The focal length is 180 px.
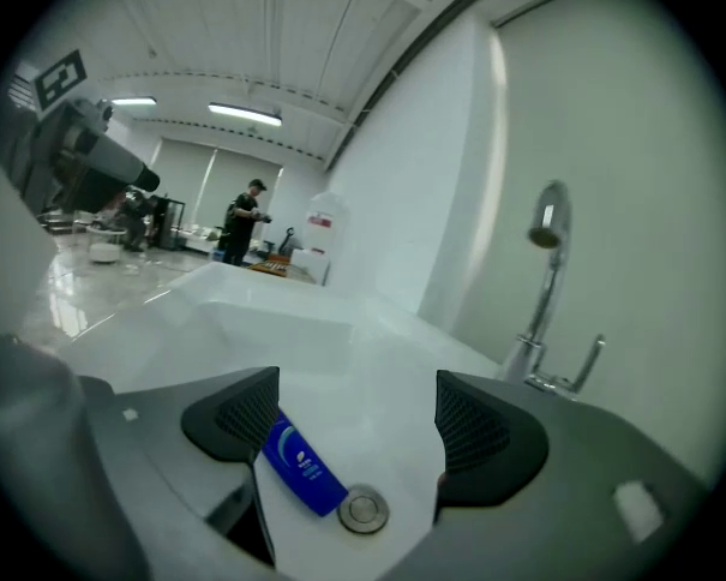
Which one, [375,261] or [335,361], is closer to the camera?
[335,361]

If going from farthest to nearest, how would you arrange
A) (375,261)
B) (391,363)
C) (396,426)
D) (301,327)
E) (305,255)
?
(305,255) > (375,261) > (301,327) > (391,363) > (396,426)

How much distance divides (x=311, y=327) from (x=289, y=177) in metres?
4.224

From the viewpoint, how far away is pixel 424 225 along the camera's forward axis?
1.536 ft

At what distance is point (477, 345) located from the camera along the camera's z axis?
16.60 inches

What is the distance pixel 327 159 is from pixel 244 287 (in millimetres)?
3926

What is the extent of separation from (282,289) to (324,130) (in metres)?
3.295

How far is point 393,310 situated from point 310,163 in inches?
168.43

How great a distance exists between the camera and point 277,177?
132.13 inches

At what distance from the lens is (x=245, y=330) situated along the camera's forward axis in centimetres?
29.4

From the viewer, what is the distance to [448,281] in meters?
0.435

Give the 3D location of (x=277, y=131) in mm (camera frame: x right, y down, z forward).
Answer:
(-1612, -3016, 2545)

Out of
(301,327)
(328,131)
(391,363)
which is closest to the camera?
(391,363)

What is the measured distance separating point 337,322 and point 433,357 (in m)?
0.205

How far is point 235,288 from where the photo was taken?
0.342m

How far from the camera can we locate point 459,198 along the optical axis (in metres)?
0.392

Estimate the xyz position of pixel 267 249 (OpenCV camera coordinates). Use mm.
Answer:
(-1999, -854, 3446)

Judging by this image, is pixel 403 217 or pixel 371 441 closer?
pixel 371 441

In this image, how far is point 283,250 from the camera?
3.591 m

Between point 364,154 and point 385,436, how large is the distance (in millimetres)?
1694

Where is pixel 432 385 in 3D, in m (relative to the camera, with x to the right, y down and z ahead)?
(0.097, 0.133, 0.230)

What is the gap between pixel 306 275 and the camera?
4.228 ft

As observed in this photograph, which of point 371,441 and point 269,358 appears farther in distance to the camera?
point 269,358
